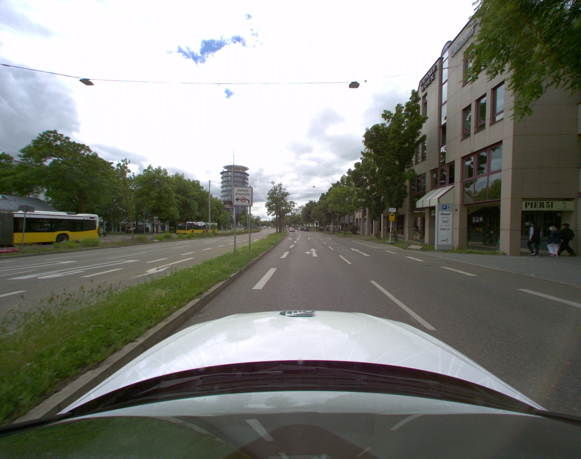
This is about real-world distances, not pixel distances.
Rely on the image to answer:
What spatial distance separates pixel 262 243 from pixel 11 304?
14113 millimetres

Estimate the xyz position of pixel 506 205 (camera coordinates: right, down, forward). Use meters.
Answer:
(11.50, -1.22, 11.77)

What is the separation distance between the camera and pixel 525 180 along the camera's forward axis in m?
11.5

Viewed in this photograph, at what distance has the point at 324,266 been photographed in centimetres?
865

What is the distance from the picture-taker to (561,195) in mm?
11432

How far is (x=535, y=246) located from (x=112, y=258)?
74.4ft

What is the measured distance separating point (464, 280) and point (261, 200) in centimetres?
914

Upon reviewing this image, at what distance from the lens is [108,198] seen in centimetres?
3156

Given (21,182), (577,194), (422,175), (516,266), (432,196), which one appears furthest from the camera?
(21,182)

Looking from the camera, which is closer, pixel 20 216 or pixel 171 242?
pixel 20 216

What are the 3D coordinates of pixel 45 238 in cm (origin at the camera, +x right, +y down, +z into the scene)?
(-2270, 89, 1979)

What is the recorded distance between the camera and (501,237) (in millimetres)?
12061

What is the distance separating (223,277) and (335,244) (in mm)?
15133

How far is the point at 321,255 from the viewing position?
1226cm

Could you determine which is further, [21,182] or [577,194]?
[21,182]

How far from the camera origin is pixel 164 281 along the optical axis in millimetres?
5167

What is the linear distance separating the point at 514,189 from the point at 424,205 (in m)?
6.40

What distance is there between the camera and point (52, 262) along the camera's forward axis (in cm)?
1090

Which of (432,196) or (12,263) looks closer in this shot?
(12,263)

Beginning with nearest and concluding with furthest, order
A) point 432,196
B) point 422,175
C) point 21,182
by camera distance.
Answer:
point 432,196 → point 422,175 → point 21,182

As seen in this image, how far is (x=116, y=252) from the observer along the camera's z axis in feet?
49.7

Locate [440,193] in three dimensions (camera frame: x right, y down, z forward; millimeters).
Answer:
(11021, -2569, 16376)

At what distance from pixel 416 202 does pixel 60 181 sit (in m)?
39.2
